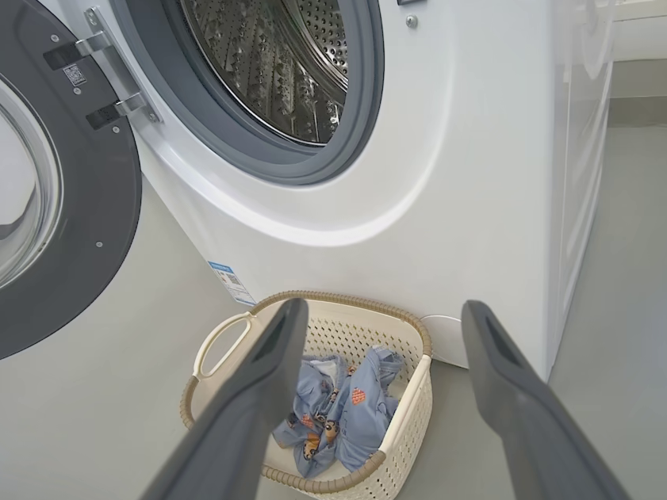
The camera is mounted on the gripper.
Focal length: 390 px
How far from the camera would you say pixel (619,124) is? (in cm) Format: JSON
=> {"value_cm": 82.1}
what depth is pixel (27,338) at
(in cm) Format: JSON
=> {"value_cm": 52.6}
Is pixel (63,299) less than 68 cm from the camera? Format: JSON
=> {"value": true}
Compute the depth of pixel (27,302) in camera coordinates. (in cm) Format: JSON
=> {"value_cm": 51.0}
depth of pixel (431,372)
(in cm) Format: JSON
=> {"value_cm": 53.4}
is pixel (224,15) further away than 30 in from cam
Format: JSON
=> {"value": false}
